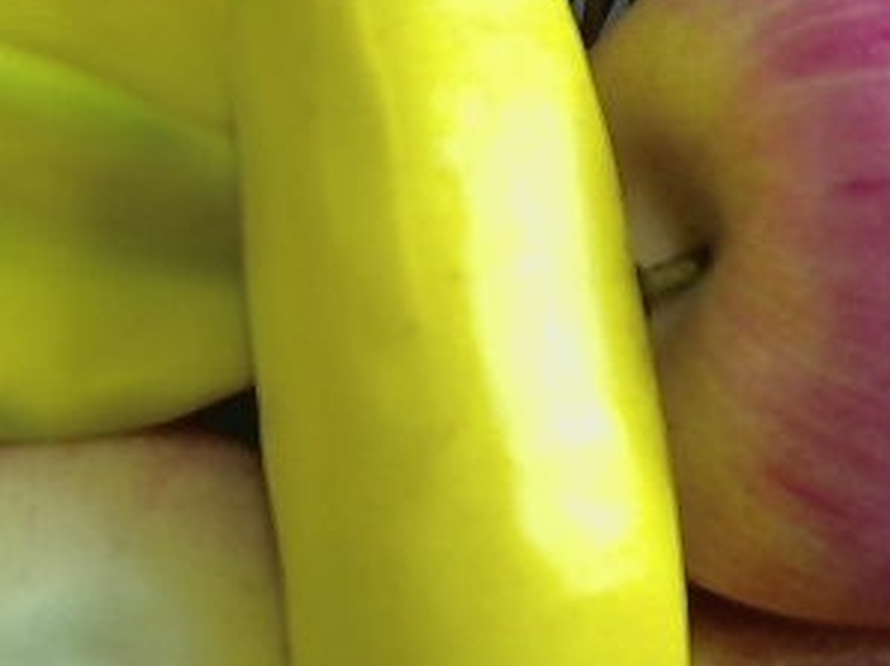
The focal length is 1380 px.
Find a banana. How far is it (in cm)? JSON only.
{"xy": [459, 423], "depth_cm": 12.2}
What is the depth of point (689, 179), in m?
0.151
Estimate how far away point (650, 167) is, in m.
0.156
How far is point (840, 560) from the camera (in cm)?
14.6
